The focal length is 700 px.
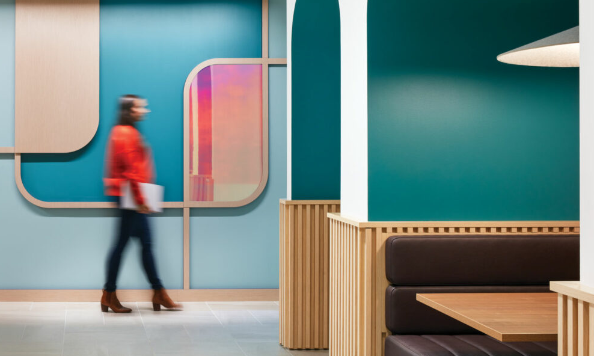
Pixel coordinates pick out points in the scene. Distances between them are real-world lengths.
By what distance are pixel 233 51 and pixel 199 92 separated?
457 mm

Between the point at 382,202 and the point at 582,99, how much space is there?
1469 mm

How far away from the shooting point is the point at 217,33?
587cm

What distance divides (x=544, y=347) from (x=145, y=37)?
14.2ft

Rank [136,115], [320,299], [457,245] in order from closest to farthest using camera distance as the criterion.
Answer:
[457,245] < [320,299] < [136,115]

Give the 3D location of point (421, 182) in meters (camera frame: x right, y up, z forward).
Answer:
(0.55, -0.02, 3.07)

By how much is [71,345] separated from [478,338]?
8.59ft

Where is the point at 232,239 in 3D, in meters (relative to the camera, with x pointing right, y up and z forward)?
(-0.54, -0.52, 5.89)

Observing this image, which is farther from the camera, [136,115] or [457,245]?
[136,115]

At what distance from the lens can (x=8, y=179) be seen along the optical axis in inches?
225

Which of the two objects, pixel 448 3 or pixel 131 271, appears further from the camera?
pixel 131 271

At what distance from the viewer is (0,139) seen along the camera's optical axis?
5.71 meters

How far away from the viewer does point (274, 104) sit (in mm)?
5880

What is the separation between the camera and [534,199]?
3.15 m

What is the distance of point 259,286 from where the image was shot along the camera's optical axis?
589 centimetres

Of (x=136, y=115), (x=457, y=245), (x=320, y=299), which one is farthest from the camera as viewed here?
(x=136, y=115)

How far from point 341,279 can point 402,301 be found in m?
0.58

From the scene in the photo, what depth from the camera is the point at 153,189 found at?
542 centimetres

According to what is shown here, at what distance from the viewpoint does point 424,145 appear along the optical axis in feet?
10.1

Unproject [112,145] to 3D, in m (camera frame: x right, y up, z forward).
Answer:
(-1.40, 0.24, 5.31)

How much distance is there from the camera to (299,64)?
436 centimetres

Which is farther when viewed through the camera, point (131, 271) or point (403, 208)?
point (131, 271)

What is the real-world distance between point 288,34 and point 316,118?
0.58m
